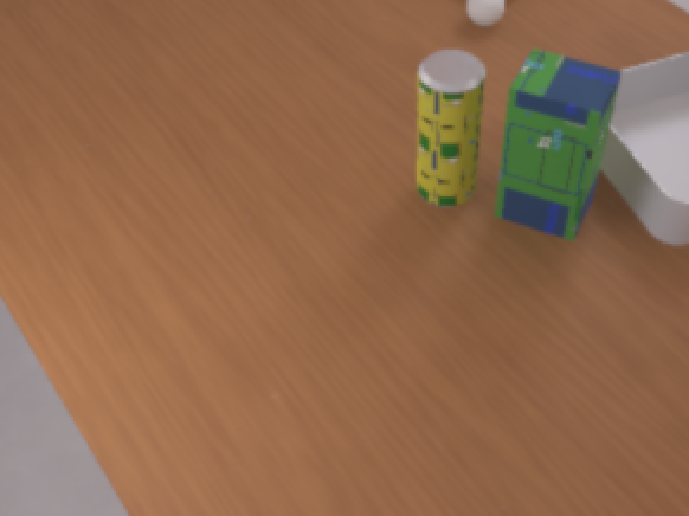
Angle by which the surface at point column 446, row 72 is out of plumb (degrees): 89°
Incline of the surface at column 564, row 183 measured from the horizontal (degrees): 90°
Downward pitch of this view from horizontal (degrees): 48°
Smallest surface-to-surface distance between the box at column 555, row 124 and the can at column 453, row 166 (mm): 26mm
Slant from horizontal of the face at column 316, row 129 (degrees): 0°
